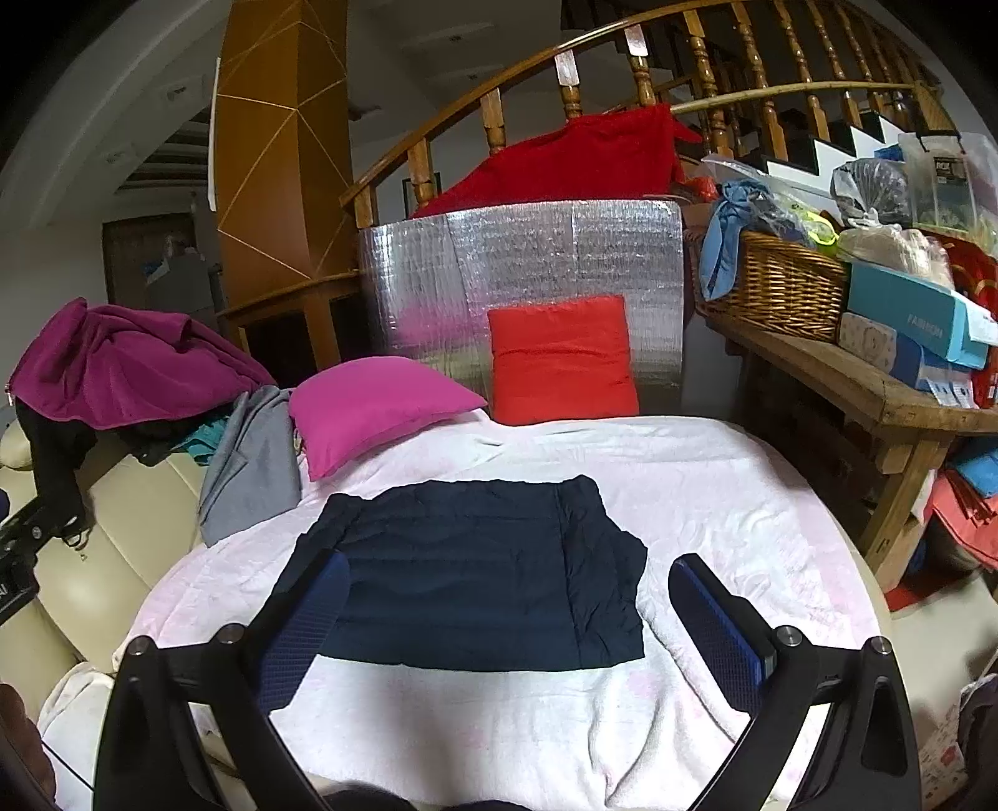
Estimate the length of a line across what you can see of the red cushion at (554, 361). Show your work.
Actual size ≈ 37.6 cm
Edges: (492, 366), (630, 355)
Size in the image = √((630 - 492)² + (366 - 355)²) = 138 px
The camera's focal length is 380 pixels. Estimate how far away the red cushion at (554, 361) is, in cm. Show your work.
Distance = focal length · actual size / size in the image = 380 · 37.6 / 138 = 103.5 cm
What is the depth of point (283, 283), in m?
0.883
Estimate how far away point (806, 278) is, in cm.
53.9
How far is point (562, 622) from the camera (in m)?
0.364
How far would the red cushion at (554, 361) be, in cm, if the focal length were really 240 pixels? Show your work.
Distance = focal length · actual size / size in the image = 240 · 37.6 / 138 = 65.4 cm
